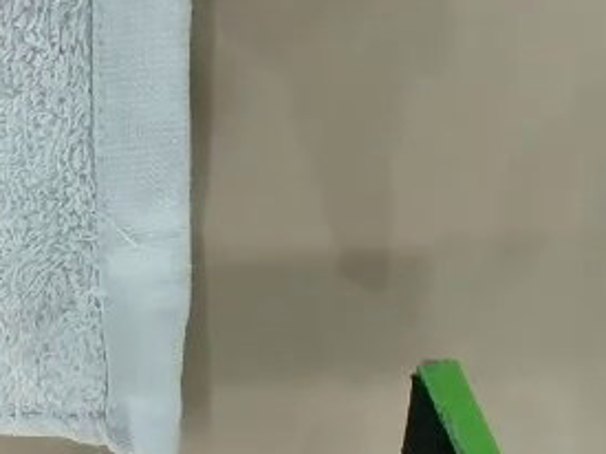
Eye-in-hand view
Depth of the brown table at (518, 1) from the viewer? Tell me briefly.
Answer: The brown table at (518, 1) sits 0.145 m from the camera.
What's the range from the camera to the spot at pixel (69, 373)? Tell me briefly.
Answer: In this image, the depth of the spot at pixel (69, 373) is roughly 0.168 m.
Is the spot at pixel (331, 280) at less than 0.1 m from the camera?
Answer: No
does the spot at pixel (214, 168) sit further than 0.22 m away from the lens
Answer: No
